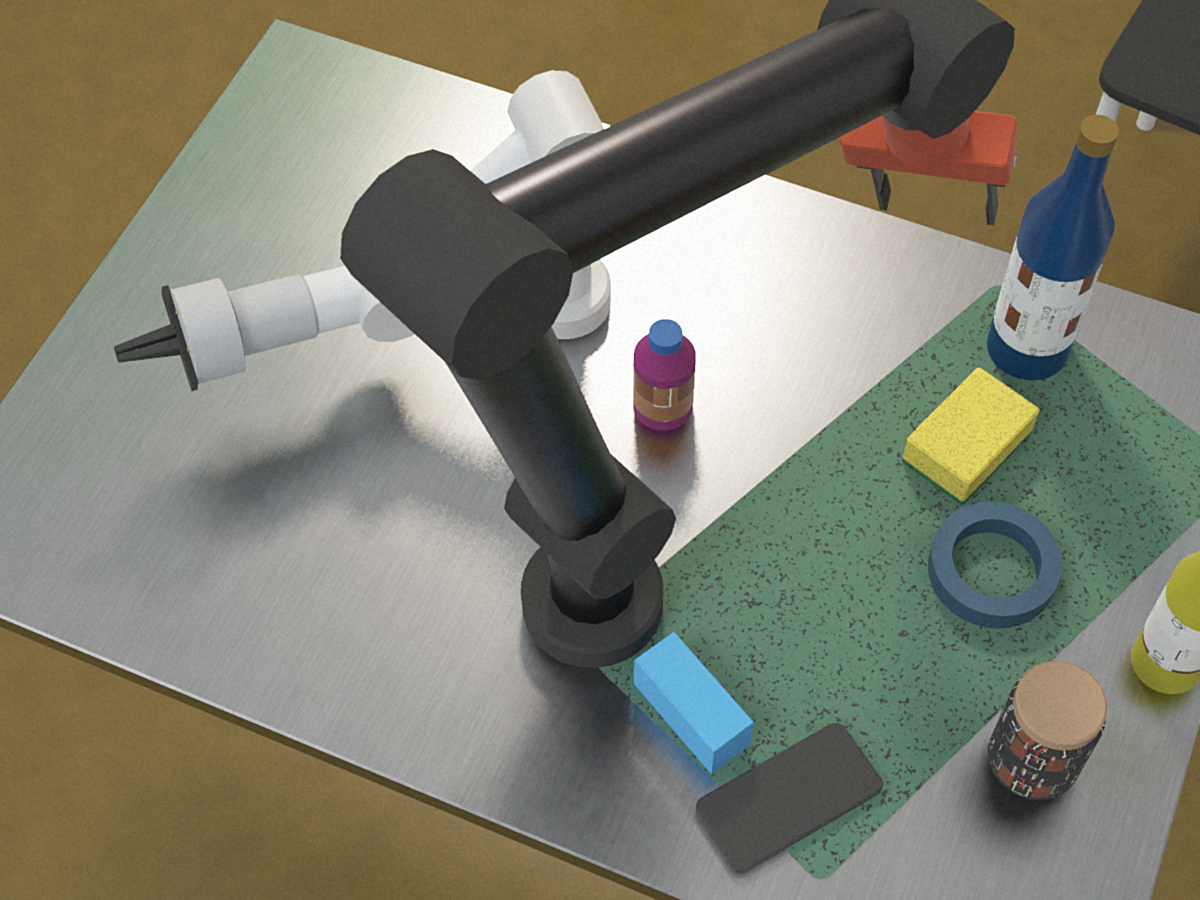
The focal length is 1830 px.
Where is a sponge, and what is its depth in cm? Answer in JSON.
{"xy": [970, 435], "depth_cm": 161.1}
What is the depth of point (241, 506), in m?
1.626
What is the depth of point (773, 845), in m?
1.449
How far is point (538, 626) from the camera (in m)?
1.523
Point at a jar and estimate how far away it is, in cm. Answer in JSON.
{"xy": [1047, 730], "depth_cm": 138.4}
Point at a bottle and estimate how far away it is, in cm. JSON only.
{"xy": [1055, 261], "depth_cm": 154.0}
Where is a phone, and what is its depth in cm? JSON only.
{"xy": [788, 797], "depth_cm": 146.9}
